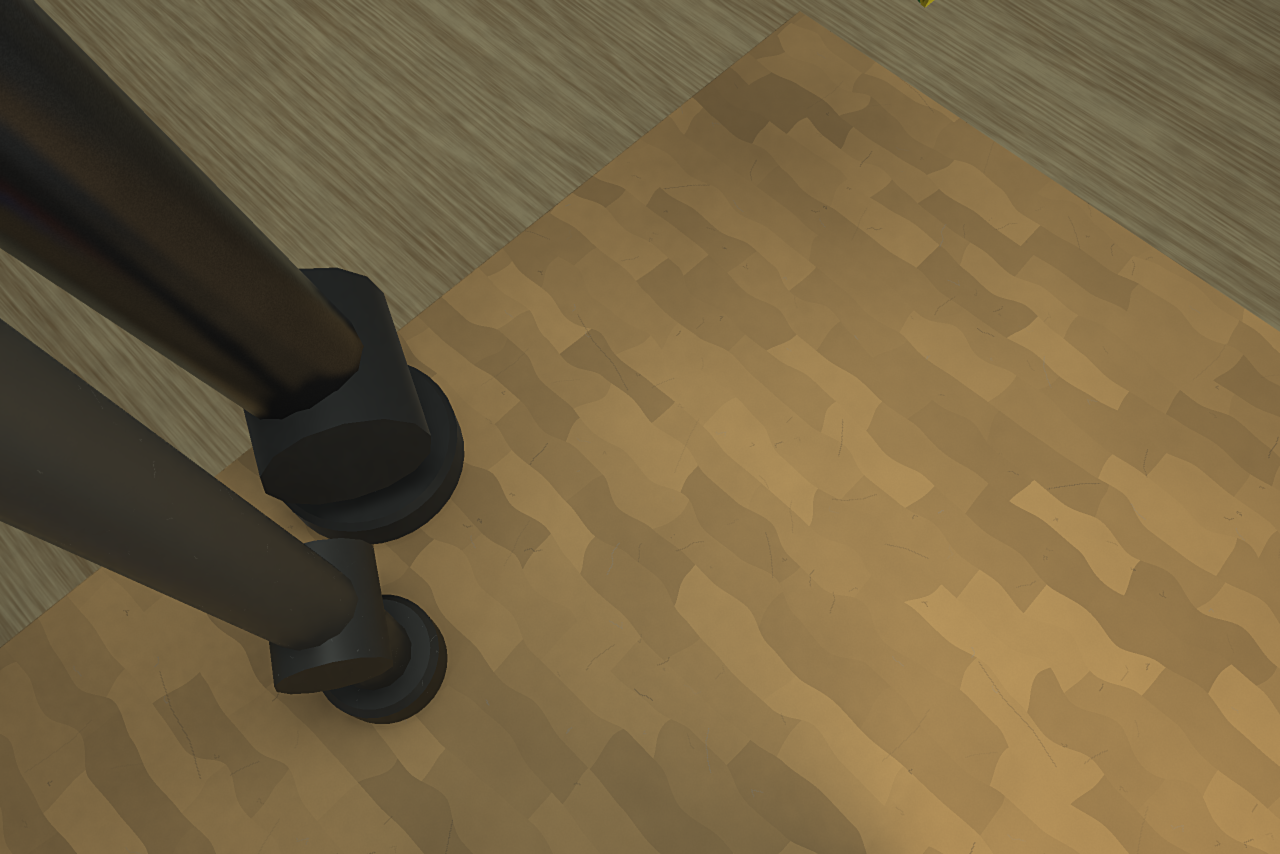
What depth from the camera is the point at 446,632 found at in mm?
553

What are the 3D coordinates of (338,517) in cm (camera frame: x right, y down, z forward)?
(-17.8, 5.3, 54.5)

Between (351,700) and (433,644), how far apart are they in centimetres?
5.1

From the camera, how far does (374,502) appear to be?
54.9 centimetres

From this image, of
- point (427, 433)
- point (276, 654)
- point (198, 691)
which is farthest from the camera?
point (198, 691)

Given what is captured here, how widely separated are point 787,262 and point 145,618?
47.9 centimetres

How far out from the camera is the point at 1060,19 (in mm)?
1700

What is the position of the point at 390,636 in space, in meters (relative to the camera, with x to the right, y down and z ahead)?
(-0.127, 0.106, 0.469)

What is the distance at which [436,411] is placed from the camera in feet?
1.885

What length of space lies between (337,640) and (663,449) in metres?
0.261

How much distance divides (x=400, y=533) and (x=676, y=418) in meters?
0.191

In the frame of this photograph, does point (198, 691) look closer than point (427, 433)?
No

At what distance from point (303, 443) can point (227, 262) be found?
0.374ft

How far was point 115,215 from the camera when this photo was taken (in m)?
0.310

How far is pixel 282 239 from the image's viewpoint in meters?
1.482

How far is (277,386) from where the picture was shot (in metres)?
0.424

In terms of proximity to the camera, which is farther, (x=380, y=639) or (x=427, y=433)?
(x=427, y=433)

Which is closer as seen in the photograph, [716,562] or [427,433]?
[427,433]

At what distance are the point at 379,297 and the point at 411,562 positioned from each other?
0.542 feet

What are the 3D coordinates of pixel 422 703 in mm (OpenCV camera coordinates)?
(-123, 156, 522)

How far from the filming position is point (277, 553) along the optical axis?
33.5cm

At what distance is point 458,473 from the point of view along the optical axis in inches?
23.00

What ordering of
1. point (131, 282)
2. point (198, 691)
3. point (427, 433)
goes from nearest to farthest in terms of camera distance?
point (131, 282)
point (427, 433)
point (198, 691)
